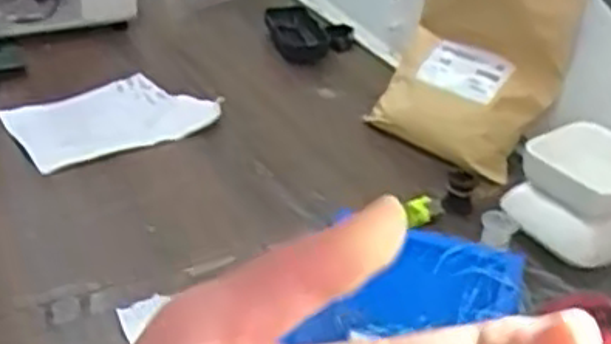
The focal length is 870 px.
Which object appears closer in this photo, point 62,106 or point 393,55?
point 62,106

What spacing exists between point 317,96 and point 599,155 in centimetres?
31.4

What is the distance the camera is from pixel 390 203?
0.741 ft

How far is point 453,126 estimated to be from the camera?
0.809 m

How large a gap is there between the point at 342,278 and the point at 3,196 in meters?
0.585

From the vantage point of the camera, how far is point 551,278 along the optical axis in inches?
26.34

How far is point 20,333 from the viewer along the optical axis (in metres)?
0.576

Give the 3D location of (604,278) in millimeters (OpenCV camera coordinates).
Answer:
(226, 81, 678)

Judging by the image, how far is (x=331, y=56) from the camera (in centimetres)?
101.1

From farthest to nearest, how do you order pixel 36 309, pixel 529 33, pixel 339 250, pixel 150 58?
pixel 150 58, pixel 529 33, pixel 36 309, pixel 339 250

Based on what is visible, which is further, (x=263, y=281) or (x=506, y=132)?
(x=506, y=132)

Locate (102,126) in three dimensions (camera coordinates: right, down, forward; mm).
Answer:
(-205, -46, 868)

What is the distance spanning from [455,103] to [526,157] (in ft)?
0.396

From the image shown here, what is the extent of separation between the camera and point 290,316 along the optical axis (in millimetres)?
232

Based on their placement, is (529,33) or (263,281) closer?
(263,281)

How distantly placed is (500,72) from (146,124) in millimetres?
342

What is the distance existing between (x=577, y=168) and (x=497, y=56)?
5.69 inches

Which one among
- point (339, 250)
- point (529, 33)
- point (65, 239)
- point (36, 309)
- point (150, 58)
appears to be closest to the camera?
point (339, 250)

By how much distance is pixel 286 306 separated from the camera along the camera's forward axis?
23.1 cm

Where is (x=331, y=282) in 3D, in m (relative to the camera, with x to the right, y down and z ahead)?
(0.007, 0.029, 0.229)

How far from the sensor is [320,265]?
0.740 ft

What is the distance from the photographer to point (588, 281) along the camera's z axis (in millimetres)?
681

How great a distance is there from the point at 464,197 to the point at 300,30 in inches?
15.11
